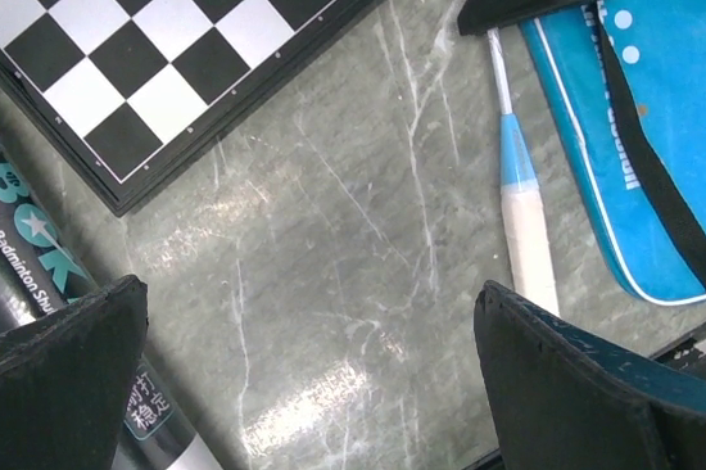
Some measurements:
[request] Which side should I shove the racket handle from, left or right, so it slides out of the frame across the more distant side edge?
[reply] right
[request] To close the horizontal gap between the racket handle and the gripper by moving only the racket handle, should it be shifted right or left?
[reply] left
